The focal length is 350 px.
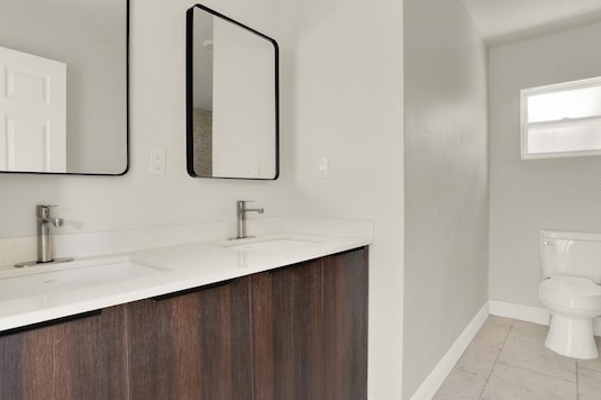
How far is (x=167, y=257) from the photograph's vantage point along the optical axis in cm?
125

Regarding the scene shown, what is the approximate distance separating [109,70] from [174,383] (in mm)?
1140

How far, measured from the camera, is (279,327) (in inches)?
51.0

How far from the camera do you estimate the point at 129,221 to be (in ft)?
4.56

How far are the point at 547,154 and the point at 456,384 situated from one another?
2.21m

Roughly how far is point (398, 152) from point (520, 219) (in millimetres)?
2309

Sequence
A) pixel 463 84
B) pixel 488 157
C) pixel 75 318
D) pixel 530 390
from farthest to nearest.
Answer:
1. pixel 488 157
2. pixel 463 84
3. pixel 530 390
4. pixel 75 318

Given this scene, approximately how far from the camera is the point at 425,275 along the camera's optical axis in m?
1.99

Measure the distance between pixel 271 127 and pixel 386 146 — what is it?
0.71m

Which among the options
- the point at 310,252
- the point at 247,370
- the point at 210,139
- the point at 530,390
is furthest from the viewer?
the point at 530,390

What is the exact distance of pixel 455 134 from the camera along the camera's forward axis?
2.47m

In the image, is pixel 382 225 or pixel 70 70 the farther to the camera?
pixel 382 225

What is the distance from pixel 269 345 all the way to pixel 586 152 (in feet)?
10.6

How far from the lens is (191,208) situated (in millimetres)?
1644

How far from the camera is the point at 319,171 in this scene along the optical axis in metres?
2.01

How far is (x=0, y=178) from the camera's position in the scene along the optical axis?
3.47 feet

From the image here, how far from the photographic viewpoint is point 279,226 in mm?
2157

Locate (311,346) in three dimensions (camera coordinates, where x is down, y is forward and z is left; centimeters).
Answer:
(60, 146, -4)

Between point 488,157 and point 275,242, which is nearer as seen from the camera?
point 275,242

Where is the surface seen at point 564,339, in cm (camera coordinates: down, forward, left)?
(99, 268, -188)

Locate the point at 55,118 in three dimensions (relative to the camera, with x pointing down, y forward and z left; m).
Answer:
(-0.29, 1.17, 0.86)

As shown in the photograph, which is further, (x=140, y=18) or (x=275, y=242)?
(x=275, y=242)

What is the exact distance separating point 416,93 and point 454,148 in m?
0.78
